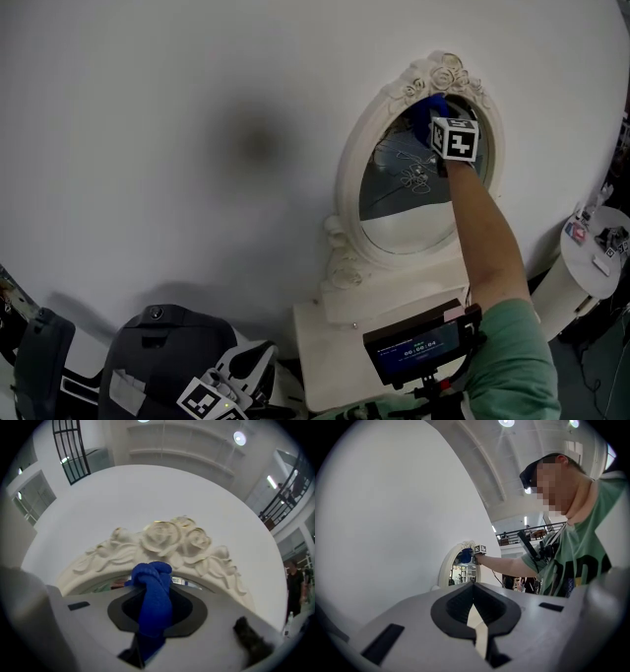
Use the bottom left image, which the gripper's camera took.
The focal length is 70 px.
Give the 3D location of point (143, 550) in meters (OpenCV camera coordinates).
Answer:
(-0.018, 0.006, 0.085)

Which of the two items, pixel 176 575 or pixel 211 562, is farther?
pixel 176 575

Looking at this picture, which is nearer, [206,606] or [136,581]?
[206,606]

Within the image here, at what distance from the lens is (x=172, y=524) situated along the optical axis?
0.284ft

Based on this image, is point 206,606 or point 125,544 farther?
point 125,544

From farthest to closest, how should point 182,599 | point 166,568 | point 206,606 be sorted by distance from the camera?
point 166,568
point 182,599
point 206,606

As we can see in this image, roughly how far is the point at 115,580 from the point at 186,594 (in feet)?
0.348

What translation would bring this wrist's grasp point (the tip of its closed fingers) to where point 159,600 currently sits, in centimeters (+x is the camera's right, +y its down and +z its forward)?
(0.7, 0.9, -3.5)

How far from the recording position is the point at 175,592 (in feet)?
0.240

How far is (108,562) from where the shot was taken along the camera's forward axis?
7.8 centimetres

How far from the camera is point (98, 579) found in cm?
8.9

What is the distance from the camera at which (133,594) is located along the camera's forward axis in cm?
6.7

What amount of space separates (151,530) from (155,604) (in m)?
0.085

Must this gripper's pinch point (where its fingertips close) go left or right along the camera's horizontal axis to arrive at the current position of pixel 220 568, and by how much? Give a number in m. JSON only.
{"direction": "right", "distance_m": 0.082}

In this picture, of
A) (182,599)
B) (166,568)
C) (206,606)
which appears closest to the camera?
(206,606)

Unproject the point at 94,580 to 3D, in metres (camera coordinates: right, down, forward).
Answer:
(-0.094, 0.051, 0.082)

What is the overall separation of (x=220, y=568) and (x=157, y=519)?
0.176 meters

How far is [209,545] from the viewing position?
7.7 cm

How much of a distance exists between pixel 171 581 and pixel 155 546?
54 millimetres

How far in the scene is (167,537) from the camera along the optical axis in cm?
8.1

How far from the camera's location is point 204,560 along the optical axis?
0.076m

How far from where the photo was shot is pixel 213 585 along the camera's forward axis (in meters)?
0.076

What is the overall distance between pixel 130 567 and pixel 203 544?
0.089 metres

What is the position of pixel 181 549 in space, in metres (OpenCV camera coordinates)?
(0.024, 0.004, 0.079)

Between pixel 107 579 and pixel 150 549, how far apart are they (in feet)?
0.307

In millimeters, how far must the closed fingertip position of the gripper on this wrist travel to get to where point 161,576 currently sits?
24
